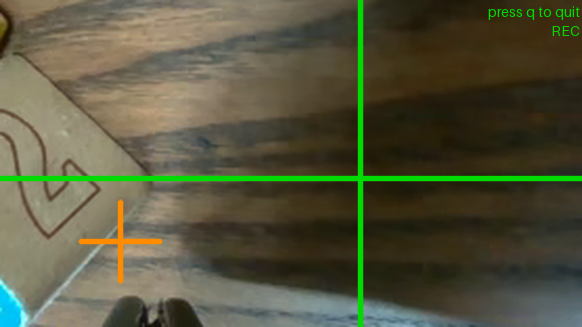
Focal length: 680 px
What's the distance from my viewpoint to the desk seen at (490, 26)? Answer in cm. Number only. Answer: 8
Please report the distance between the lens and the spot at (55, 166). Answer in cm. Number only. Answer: 9
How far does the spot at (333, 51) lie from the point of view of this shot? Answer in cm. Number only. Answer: 8
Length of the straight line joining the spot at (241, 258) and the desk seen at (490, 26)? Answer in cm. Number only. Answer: 5
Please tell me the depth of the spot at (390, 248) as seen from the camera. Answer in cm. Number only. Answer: 9
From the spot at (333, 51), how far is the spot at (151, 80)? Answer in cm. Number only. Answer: 3
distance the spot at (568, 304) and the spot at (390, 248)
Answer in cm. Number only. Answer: 2
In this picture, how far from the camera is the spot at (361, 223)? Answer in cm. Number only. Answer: 9
